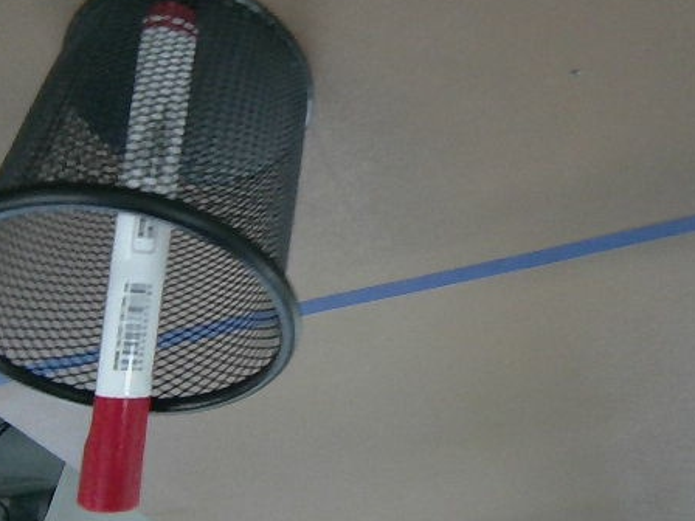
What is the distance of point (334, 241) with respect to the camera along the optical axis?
1.081 feet

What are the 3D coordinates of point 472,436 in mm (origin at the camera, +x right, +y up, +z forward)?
(79, -112, 452)

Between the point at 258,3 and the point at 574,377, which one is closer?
the point at 258,3

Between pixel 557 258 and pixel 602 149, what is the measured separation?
2.57 inches

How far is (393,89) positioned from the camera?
10.72 inches

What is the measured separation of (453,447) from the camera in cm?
46.1

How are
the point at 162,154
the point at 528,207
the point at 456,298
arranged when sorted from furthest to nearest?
the point at 456,298, the point at 528,207, the point at 162,154

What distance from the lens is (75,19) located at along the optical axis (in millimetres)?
247

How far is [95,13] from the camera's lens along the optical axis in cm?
24.1

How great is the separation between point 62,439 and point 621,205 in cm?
34.6

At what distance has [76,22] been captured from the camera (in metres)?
0.245

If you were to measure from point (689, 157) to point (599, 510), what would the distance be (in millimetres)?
334

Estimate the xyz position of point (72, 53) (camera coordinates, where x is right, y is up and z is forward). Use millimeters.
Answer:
(-87, 66, 235)

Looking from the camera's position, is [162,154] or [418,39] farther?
[418,39]

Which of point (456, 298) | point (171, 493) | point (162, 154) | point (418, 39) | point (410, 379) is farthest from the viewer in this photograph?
point (171, 493)

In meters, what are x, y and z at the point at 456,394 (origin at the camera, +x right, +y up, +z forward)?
(0.064, -0.079, 0.419)

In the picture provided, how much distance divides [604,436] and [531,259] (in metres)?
0.181

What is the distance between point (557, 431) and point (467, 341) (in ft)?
0.379

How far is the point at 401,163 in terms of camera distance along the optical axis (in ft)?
0.978

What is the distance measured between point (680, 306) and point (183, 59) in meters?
0.277

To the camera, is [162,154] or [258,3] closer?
[162,154]

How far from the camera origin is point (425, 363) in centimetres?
39.7

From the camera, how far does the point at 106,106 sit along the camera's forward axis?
0.720ft
